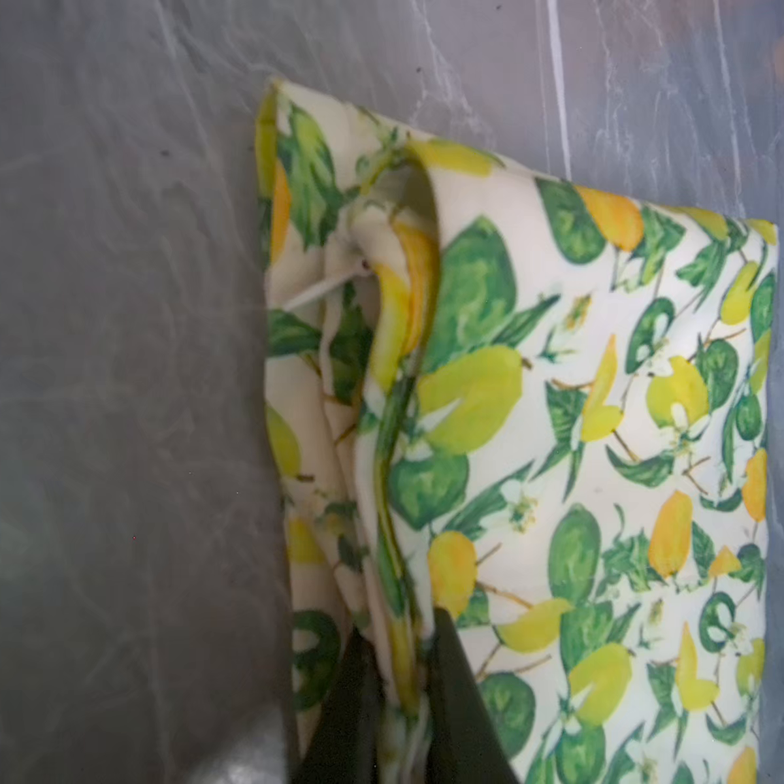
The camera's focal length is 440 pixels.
### In the wrist camera image, what side-to-side and up-down translation aligns the tool tip with the folded edge layers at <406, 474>? Report lengths in millimetres. Use a full sentence.
The gripper is lined up with the folded edge layers once it moves 0 millimetres to the left and 37 millimetres up.

### Camera distance of the folded edge layers? Report lengths in millimetres. Use a full sentence.
The photo places the folded edge layers at a depth of 82 millimetres.

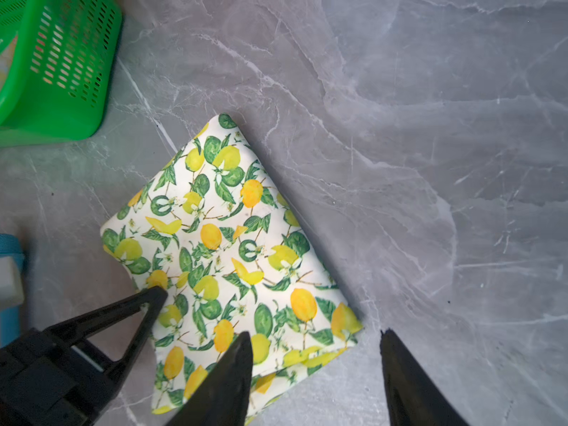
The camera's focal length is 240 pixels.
### In the wrist camera image, what side-to-side and up-down translation aligns the tool tip with the green perforated basket at <58, 74>? Report lengths in millimetres. Use a full sentence.
The gripper is lined up with the green perforated basket at <58, 74> once it moves 294 millimetres to the left and 94 millimetres up.

### Camera distance of the green perforated basket at <58, 74>? Report lengths in millimetres. Use a full sentence.
The photo places the green perforated basket at <58, 74> at a depth of 268 millimetres.

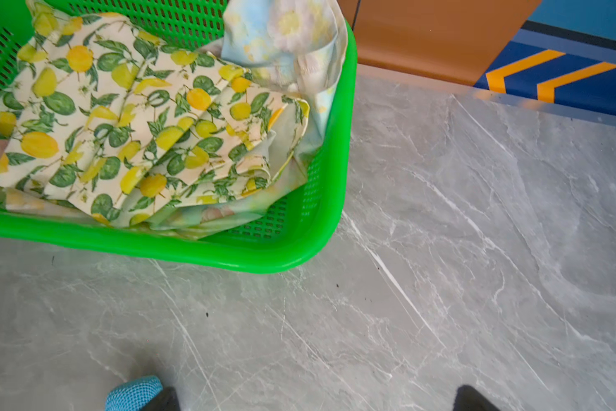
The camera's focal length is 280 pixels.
### In the wrist camera image, what side-to-side and up-down translation aligns the tool tip with the pastel flowered skirt at <287, 33>? Report lengths in millimetres. Use a full sentence.
The gripper is lined up with the pastel flowered skirt at <287, 33> once it moves 32 millimetres to the left and 139 millimetres up.

### Camera distance of the green basket at <335, 181>? Report lengths in millimetres. Use a full sentence.
The photo places the green basket at <335, 181> at a depth of 231 millimetres.

